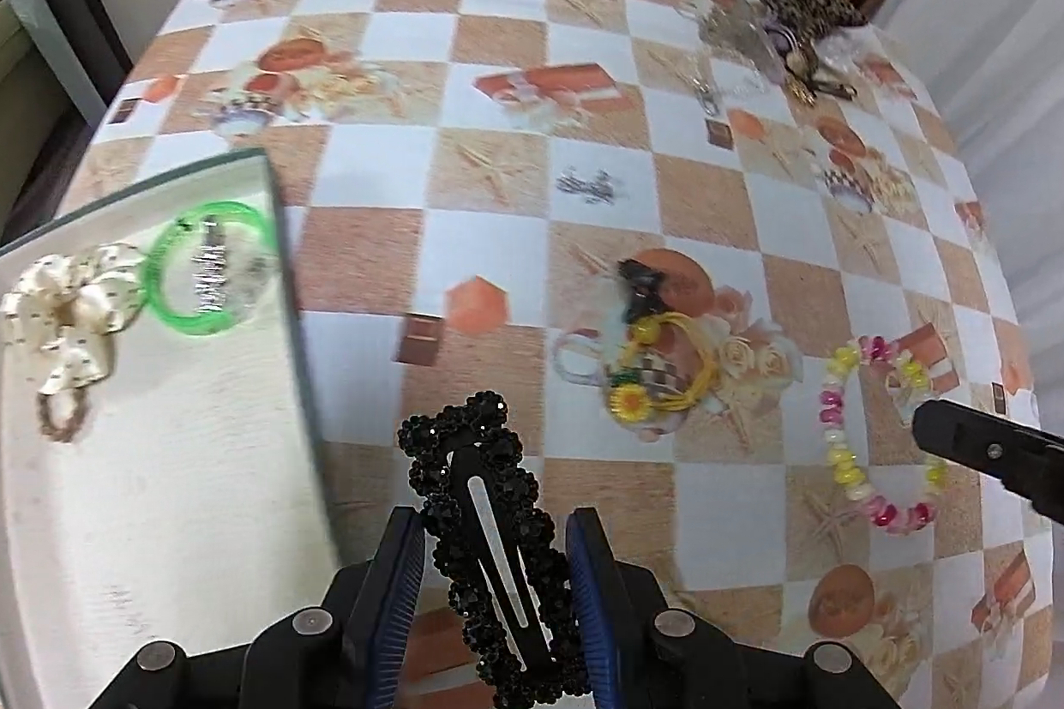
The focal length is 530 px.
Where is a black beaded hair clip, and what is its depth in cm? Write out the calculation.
Pixel: (458, 445)
Opposite edges: (444, 575), (554, 534)
Apparent span = √((554 - 444)² + (575 - 534)²) = 117 px
Physical span ≈ 2.7 cm
Depth = focal length × physical span / apparent span = 530 × 2.7 / 117 = 12.2 cm
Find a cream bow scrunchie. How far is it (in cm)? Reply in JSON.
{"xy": [63, 309], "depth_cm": 21.1}
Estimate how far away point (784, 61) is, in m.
0.340
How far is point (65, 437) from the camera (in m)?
0.212
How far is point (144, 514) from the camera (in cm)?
21.0
